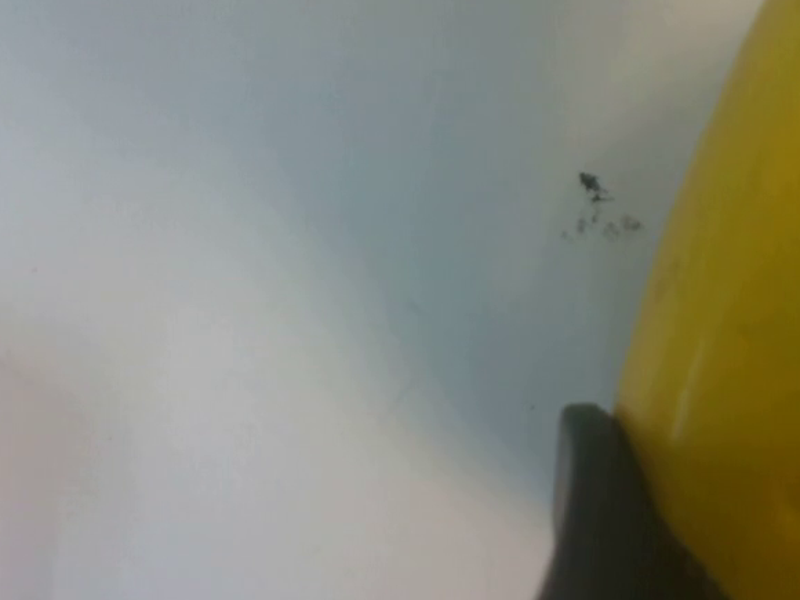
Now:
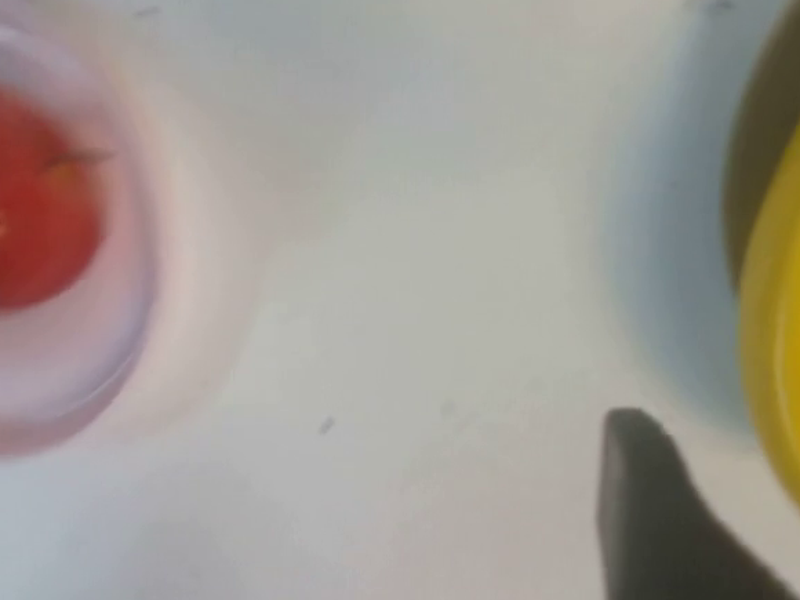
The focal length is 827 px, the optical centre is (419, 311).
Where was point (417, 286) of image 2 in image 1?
[279, 581]
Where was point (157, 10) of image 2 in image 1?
out of view
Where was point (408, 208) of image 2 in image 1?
[254, 487]
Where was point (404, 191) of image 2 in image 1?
[246, 464]
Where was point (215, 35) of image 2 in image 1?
out of view
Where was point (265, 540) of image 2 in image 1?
out of view
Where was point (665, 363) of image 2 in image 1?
out of view
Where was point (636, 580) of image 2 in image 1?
on the gripper
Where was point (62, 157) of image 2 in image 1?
out of view
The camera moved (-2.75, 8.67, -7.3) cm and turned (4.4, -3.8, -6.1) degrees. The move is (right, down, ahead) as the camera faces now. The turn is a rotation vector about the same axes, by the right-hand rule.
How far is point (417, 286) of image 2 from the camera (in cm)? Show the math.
In image 1: (279, 581)
Lens distortion: small
With the camera's turn undone = (279, 581) rotated by (-4.4, 3.8, 6.1) degrees = (300, 636)
Shift in y = 636 - 286 = 350 px
Pixels from centre = 636 - 311 = 325 px
Depth = (focal length × move down - pixels from centre × move ahead) / shift = (827 × 8.67 - 325 × (-7.3)) / 350 = (7170.09 - (-2372.5)) / 350 = 9542.59 / 350 = 27.3 cm
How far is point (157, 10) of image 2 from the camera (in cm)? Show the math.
In image 1: out of view, so can't triangulate
Depth ≈ 28.1 cm
